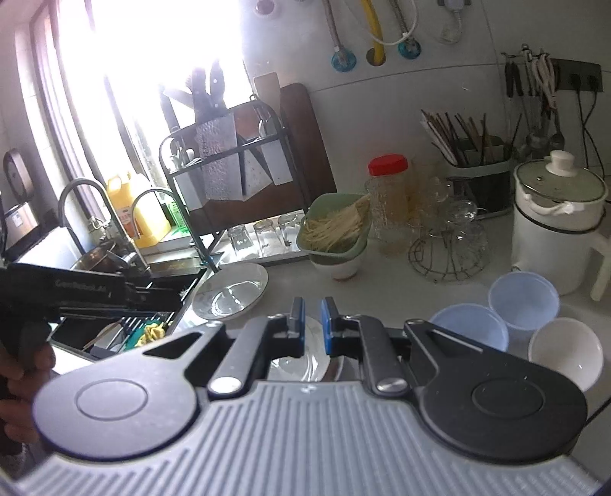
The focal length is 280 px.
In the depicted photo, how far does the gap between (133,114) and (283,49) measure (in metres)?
0.660

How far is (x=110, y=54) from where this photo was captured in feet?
2.209

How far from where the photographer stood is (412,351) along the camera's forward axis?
7.8 centimetres

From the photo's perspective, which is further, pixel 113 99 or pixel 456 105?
pixel 113 99

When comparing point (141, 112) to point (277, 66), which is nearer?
point (277, 66)

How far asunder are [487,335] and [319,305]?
304 mm

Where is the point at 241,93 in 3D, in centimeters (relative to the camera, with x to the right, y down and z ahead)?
(-17.2, -35.6, 64.8)

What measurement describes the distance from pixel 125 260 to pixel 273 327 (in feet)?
3.009

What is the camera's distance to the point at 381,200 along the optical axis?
1.850ft

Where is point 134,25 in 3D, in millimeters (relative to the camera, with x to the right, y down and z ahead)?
(-579, -688, 610)

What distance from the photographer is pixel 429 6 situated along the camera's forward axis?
1.464 ft

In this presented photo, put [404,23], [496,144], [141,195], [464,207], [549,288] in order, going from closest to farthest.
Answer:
[549,288] → [464,207] → [404,23] → [496,144] → [141,195]

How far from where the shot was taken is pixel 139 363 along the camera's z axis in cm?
5.7

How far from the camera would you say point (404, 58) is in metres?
0.532

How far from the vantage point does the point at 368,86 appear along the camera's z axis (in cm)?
58.2

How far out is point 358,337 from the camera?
8.9 centimetres

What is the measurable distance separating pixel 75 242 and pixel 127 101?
67.6cm

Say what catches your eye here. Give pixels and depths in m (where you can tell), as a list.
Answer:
- white bowl [565, 351]
- utensil caddy [477, 168]: 0.517 m
